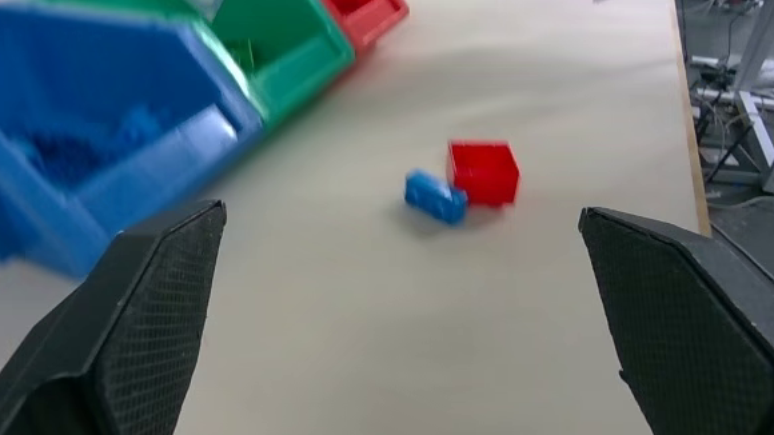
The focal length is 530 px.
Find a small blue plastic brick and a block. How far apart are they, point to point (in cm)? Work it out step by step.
Small blue plastic brick: at (430, 194), depth ≈ 24.8 cm
Block: at (481, 166), depth ≈ 26.5 cm
Difference across the image ≈ 3.1 cm
Depth difference = 26.5 - 24.8 = 1.7 cm
Straight-line distance = √(difference across the image² + depth difference²) = √(3.1² + 1.7²) = 3.5 cm
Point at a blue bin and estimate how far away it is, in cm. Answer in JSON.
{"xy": [83, 120], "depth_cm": 30.8}
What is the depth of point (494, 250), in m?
0.23
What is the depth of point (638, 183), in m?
0.28
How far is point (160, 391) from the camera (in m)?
0.07
